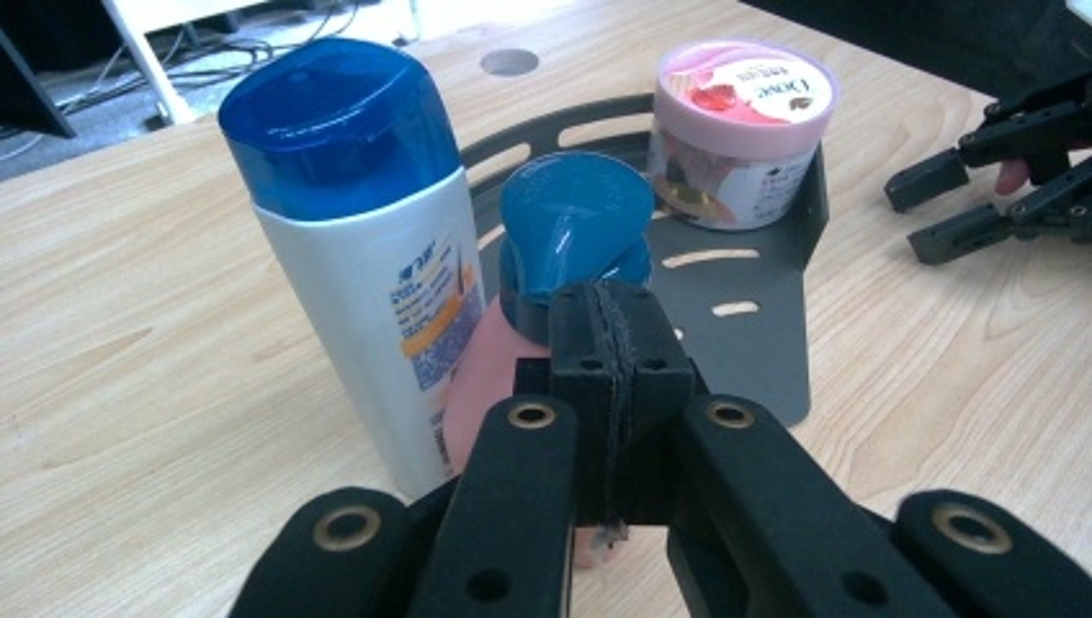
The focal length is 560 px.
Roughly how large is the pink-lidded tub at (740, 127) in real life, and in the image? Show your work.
True span ≈ 11.3 cm
Edge pixels: (701, 225), (762, 42)
Span in pixels = √((762 − 701)² + (225 − 42)²) = 193 px
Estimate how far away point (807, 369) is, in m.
0.263
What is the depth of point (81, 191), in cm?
35.9
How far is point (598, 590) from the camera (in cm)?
20.3
